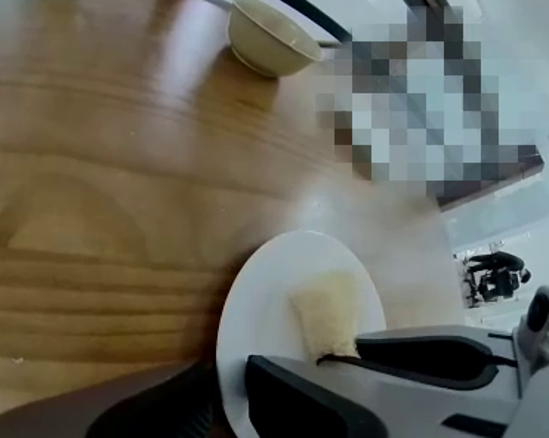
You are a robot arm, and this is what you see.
Need depth of pixel <310, 267> from the camera. Measure in inches. -> 5.7 inches.
What's the camera's distance to pixel <157, 216>, in inches? -> 4.1 inches.
Report the point-to-point distance between pixel <310, 267> and pixel <341, 404>. Measure in inches. -> 3.8 inches.
Can you measure pixel <169, 318> to pixel <157, 216>, in inches? -> 2.1 inches.
How far is pixel <275, 212> from where the picture was taken, in inches? -> 6.2 inches.
how far away is pixel <230, 65> from the camera in this shot
Measure in inches. -> 8.0 inches.
Camera distance of pixel <169, 318>, in inches? -> 3.5 inches.
How far does the camera sit from pixel <110, 281>, in inches? -> 3.1 inches.
